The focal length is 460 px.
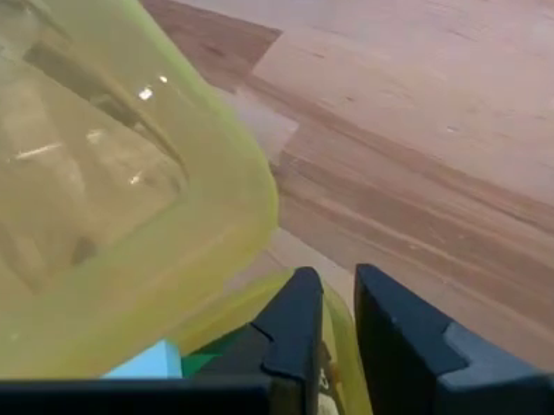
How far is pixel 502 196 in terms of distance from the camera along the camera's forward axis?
150 mm

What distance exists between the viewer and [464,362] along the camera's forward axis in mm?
60

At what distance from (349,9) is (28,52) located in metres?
0.247

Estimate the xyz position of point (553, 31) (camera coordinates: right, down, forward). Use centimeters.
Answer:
(10.7, -6.8, 16.9)

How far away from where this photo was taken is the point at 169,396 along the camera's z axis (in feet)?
0.116

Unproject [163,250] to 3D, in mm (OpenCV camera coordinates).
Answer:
(-52, 20, 212)

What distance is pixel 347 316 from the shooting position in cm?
15.7

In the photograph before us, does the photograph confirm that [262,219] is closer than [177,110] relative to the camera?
Yes

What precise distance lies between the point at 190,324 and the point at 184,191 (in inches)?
2.56

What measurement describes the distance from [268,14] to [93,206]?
0.467 ft

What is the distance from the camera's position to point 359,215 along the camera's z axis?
0.563 ft

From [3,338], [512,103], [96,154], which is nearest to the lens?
[512,103]

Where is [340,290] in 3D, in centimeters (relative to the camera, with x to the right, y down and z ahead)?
(2.3, 3.0, 16.2)

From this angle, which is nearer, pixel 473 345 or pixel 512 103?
pixel 473 345

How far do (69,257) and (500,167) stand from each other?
208 millimetres

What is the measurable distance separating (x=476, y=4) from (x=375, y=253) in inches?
4.70

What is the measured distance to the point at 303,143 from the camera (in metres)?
0.200

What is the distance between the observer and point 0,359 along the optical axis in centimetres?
21.9

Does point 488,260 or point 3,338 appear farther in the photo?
point 3,338

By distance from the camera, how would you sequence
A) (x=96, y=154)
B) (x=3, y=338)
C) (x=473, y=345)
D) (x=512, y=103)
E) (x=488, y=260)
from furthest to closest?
(x=96, y=154) > (x=3, y=338) > (x=512, y=103) > (x=488, y=260) > (x=473, y=345)

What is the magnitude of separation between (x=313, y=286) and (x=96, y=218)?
184 millimetres

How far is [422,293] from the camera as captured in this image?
0.148 metres

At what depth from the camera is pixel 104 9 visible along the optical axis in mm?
292
